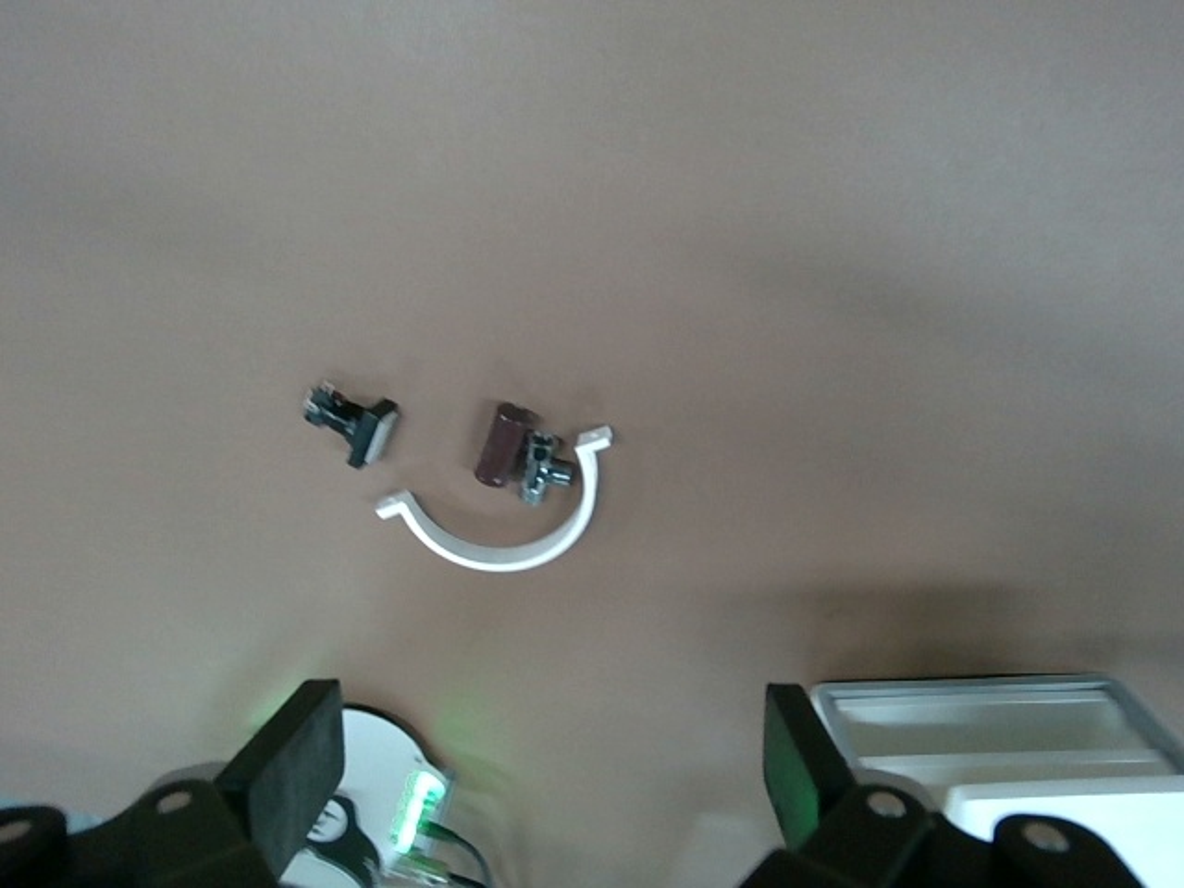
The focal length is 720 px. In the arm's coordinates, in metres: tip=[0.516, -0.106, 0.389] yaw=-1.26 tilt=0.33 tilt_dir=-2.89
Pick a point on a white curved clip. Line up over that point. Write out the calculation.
White curved clip: pixel (500, 559)
Going straight down, the gripper lands at: (591, 320)
Offset right in the image ≈ -0.080 m
Offset up in the image ≈ -0.197 m
Image right, in the arm's axes = (cos(yaw), sin(yaw)) = (cos(-1.26), sin(-1.26)) = (0.306, -0.952)
Image up, in the arm's axes = (-sin(yaw), cos(yaw)) = (0.952, 0.306)
Move = offset right × image right + offset up × image up = -0.080 × (0.306, -0.952) + (-0.197) × (0.952, 0.306) = (-0.212, 0.016) m
Goal = tip + move = (0.516, -0.106) + (-0.212, 0.016) = (0.304, -0.090) m
Distance to move = √((-0.212)² + 0.016²) = 0.213 m
Lined up to begin with (within 0.02 m)? 0.213 ≥ 0.02, so no
